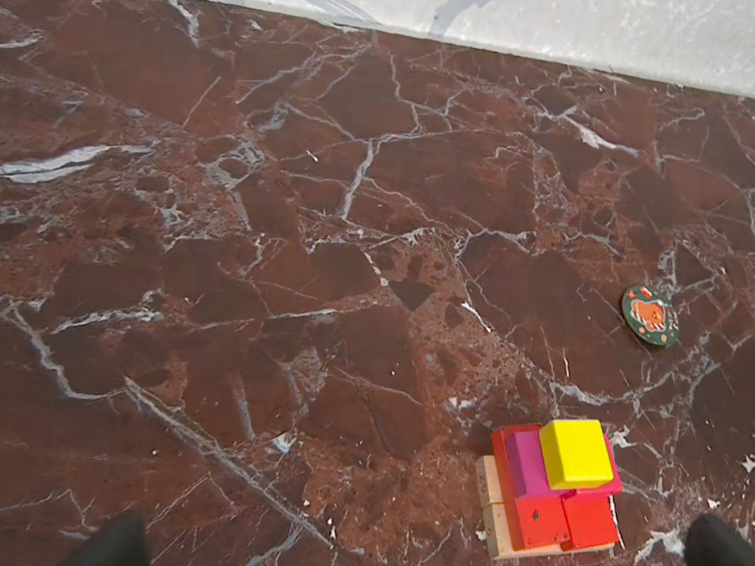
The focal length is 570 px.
**To look directly at the green round badge at (647, 309), should a person facing the camera head-on turn left or right?**
left

**Were the photo reflected across its vertical midline, where would the yellow cube at (569, 438) end up, right or left?**
left

